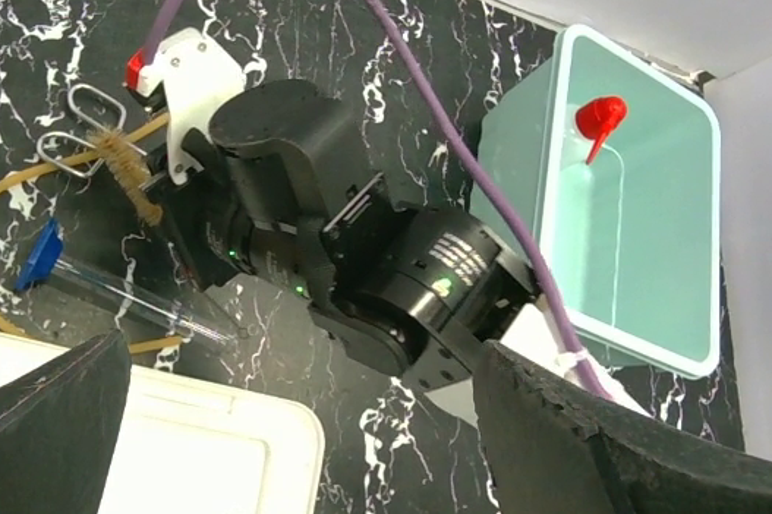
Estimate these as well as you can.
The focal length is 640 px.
the blue cap seen at x=47, y=246 left/right from fingers - 178 mm left
TCP to the blue cap seen at x=47, y=246 along tool axis - 212 mm
